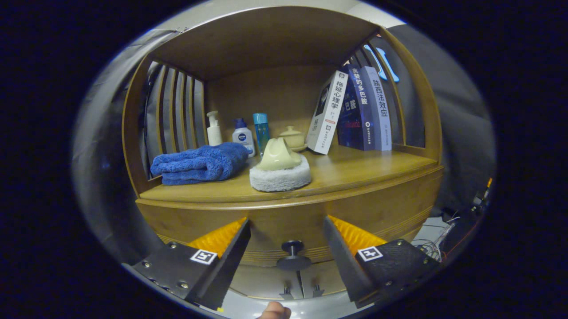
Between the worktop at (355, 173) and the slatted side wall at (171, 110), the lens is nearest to the worktop.
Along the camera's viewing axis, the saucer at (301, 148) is 15.2 inches out.
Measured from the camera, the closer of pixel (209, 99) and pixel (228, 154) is pixel (228, 154).
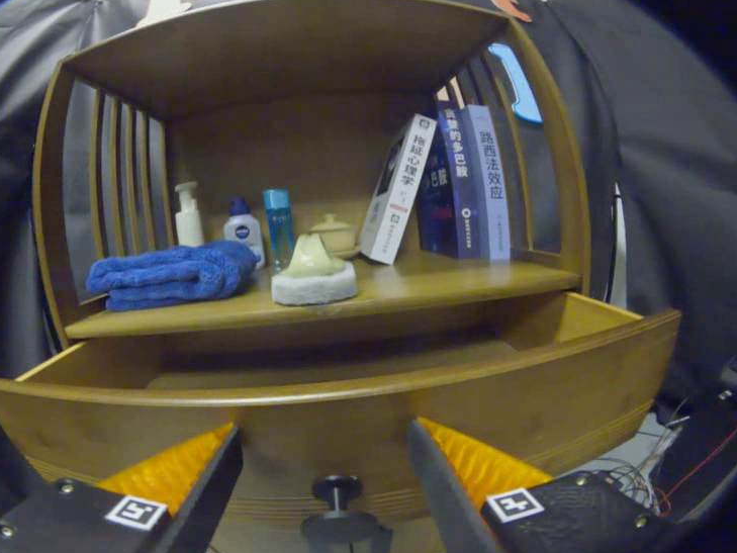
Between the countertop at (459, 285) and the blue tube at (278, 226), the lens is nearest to the countertop.
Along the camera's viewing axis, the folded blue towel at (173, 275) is 11.1 inches out.
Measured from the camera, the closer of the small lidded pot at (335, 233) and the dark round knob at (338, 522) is the dark round knob.
